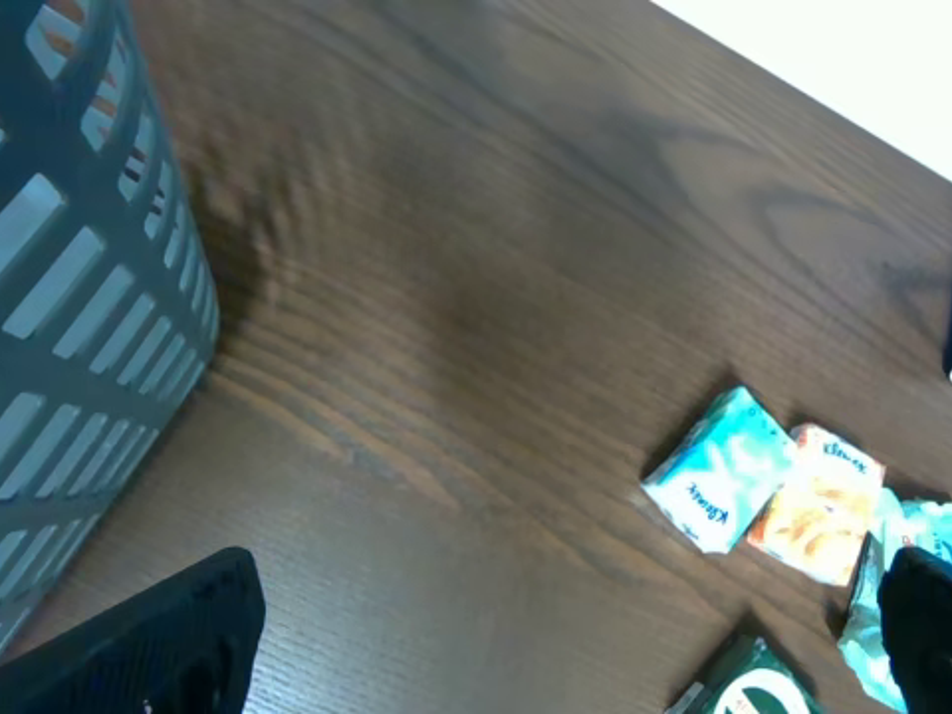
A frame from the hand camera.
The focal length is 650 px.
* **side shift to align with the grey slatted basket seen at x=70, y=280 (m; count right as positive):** -0.12
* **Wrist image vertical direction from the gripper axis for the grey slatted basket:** up
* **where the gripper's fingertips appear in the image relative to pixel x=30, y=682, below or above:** above
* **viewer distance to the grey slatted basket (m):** 0.16
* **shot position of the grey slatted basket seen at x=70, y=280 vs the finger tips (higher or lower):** higher
